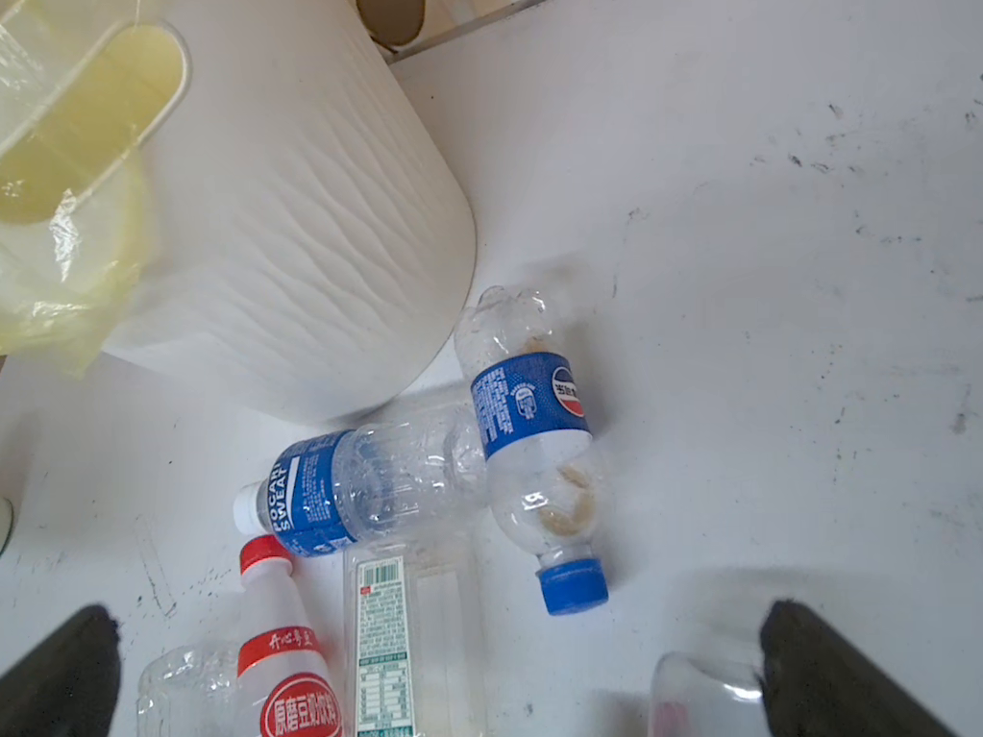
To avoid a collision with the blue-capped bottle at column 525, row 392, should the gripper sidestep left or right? left
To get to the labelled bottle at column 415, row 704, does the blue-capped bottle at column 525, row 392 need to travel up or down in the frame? down
